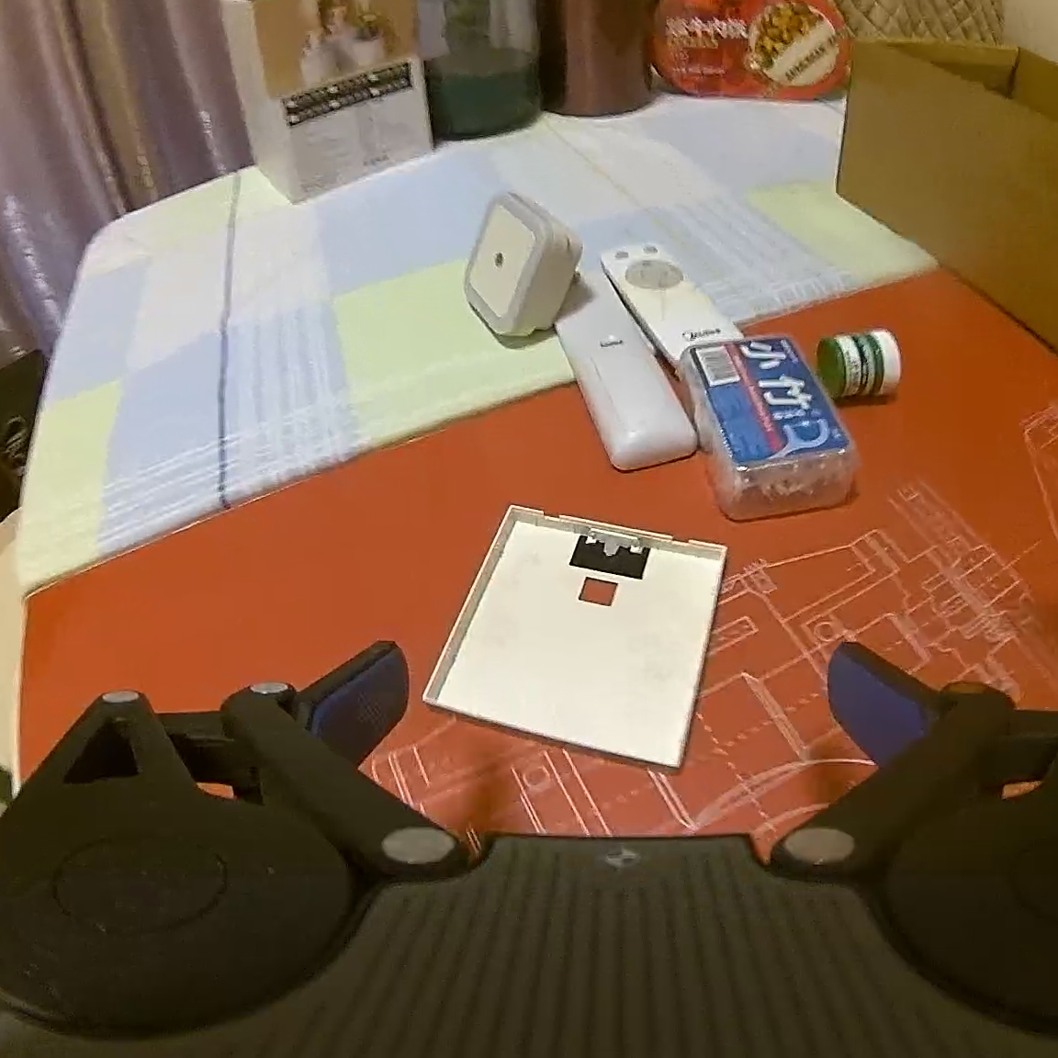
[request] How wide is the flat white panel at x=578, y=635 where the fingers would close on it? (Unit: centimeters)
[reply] 8.9
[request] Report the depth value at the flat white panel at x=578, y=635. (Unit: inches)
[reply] 9.4
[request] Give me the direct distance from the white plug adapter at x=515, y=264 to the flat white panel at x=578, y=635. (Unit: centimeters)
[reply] 18.8
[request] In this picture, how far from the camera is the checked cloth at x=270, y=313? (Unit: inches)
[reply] 14.9
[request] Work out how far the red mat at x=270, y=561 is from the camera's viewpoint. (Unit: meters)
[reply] 0.262
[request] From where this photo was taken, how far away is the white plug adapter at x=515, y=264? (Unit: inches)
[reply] 12.9
